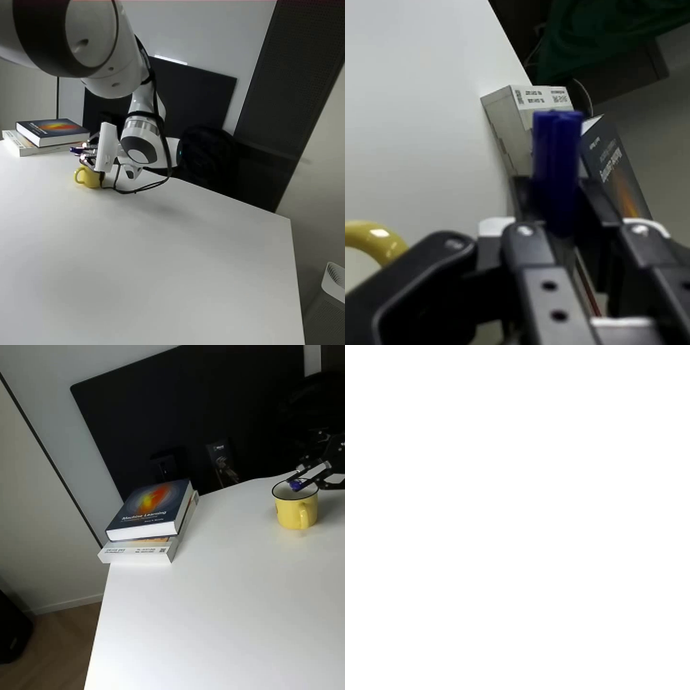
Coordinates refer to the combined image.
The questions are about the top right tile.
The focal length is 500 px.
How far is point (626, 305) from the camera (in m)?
0.117
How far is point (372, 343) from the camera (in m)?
0.089
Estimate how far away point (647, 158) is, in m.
2.540
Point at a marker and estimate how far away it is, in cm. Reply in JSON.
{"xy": [556, 156], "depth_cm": 14.8}
